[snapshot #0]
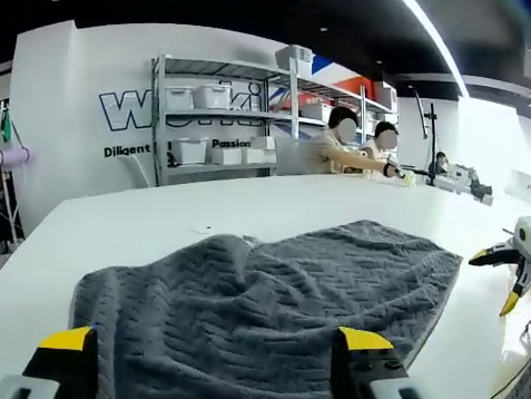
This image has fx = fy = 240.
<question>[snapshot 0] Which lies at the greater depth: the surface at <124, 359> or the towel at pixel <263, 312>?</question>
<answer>towel at pixel <263, 312></answer>
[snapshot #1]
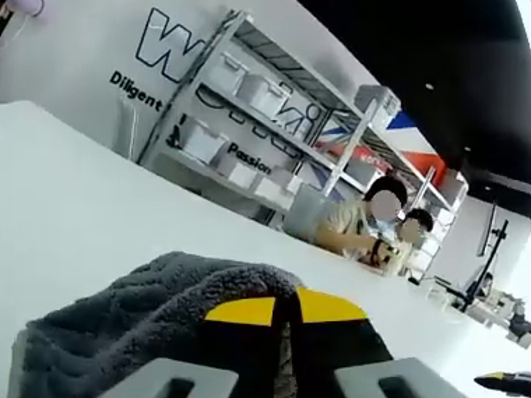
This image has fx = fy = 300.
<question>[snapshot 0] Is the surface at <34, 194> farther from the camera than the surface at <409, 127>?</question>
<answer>Nope.</answer>
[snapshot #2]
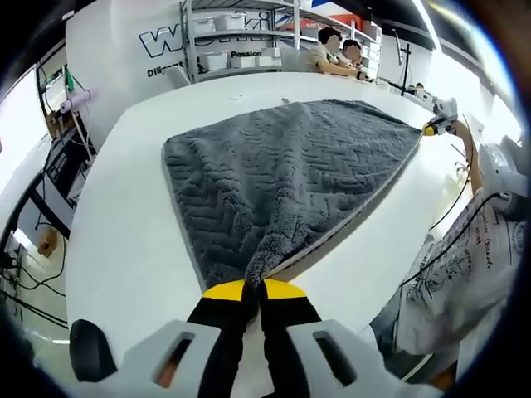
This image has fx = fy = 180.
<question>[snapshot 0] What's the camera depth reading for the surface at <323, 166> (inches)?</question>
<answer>73.7</answer>
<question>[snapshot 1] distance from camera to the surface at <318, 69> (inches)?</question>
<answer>116.6</answer>
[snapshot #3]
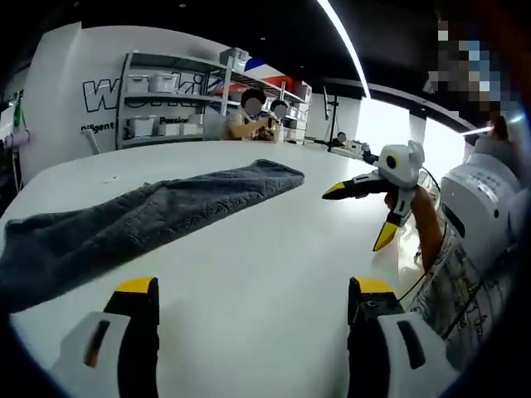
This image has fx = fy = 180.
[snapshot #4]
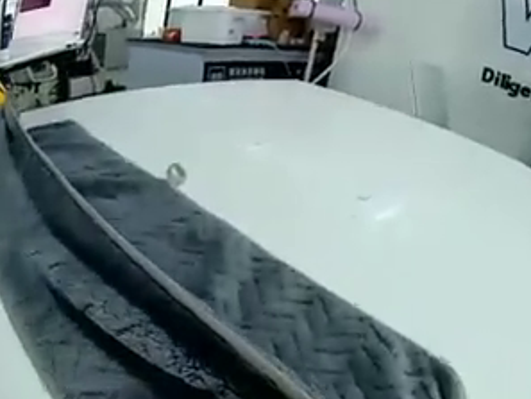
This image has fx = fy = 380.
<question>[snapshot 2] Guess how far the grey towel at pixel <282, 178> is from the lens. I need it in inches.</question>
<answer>7.8</answer>
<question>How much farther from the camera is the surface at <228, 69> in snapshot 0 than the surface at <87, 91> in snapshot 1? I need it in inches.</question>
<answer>20.7</answer>
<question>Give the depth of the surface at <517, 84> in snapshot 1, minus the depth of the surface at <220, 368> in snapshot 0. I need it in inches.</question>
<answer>71.7</answer>
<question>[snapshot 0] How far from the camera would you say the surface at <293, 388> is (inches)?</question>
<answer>5.9</answer>
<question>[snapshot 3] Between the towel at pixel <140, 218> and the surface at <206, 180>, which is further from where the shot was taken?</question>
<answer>surface at <206, 180></answer>
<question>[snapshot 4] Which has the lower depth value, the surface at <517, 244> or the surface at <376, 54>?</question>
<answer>surface at <517, 244></answer>
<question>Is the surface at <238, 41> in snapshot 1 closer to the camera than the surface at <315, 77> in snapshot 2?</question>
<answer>Nope.</answer>
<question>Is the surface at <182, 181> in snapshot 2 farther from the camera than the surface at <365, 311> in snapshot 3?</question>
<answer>Yep.</answer>
